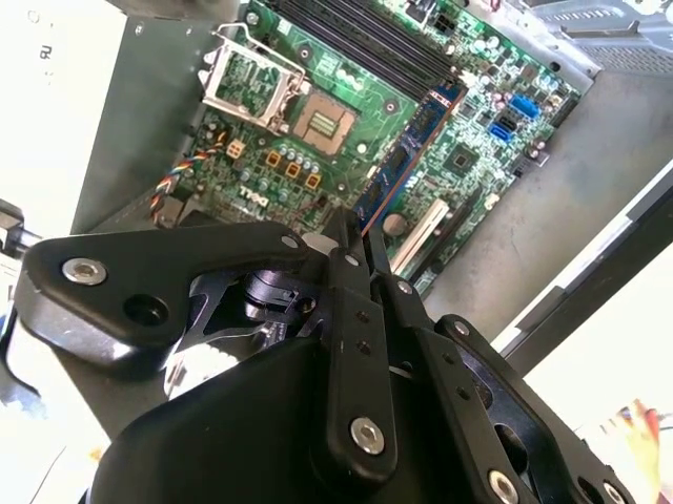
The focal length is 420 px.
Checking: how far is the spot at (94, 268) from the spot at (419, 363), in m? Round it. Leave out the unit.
0.07

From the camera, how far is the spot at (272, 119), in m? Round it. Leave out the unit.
0.32

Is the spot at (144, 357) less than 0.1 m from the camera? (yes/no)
yes

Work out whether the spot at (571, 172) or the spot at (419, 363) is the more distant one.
spot at (571, 172)

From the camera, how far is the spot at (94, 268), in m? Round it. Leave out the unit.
0.07

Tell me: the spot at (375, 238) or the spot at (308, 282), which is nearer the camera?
spot at (308, 282)

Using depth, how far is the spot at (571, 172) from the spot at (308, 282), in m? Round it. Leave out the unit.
0.25

